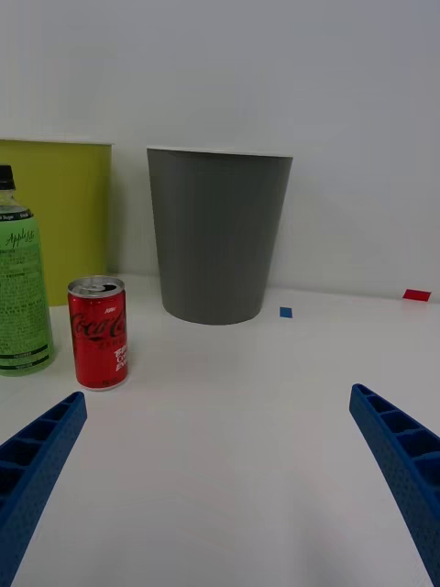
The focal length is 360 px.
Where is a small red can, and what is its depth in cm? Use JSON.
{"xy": [98, 323], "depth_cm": 32.9}
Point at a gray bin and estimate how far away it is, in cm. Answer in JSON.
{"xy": [215, 233], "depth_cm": 45.1}
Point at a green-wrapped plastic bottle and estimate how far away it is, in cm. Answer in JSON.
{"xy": [25, 323], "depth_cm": 35.4}
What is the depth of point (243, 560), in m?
0.22
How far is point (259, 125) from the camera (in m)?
0.56
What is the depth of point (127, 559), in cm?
21.5
